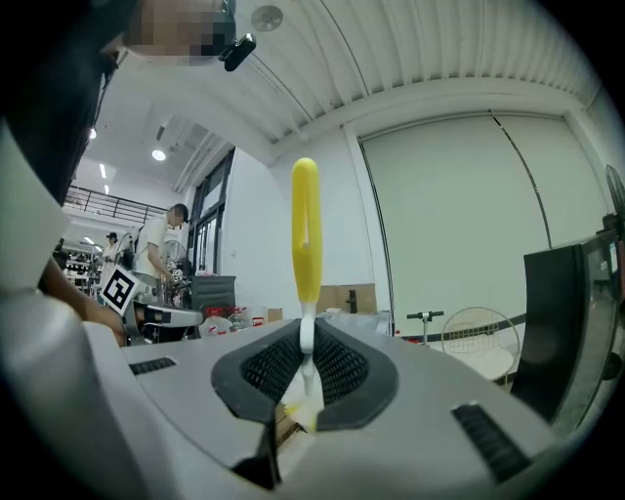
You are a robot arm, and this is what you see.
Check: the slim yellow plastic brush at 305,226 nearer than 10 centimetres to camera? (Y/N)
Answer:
Y.
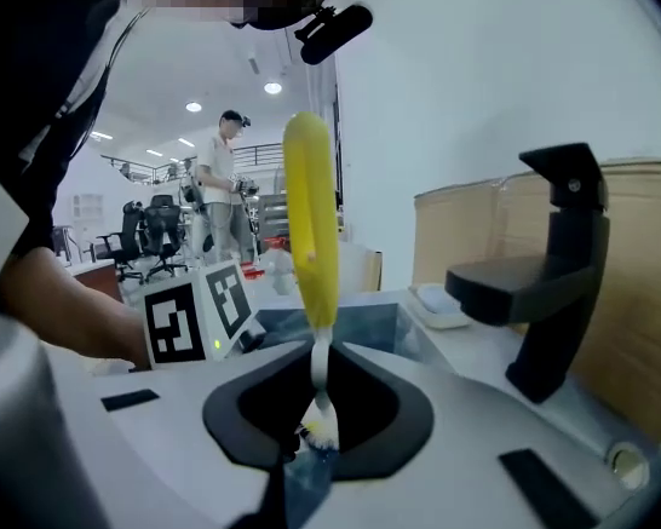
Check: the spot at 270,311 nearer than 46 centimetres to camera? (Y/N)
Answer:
Y.
